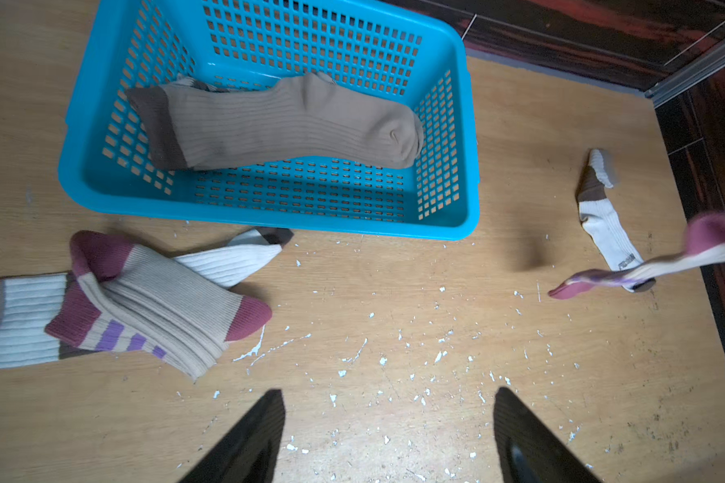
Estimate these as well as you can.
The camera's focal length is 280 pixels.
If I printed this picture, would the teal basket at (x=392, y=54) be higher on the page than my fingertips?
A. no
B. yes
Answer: B
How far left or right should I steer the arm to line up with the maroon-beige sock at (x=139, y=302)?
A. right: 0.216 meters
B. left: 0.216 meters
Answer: B
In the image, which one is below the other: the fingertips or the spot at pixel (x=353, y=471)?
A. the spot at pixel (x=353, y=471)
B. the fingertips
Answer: A
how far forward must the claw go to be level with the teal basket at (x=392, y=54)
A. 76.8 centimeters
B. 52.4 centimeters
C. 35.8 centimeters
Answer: C
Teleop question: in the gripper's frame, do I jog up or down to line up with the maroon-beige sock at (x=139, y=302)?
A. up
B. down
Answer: B
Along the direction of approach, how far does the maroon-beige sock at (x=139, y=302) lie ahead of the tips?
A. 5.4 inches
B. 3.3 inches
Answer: A
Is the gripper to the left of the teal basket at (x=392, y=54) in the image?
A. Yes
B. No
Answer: A
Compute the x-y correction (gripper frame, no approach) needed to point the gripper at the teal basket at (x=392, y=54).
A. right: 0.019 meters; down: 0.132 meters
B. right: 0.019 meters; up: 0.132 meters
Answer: B
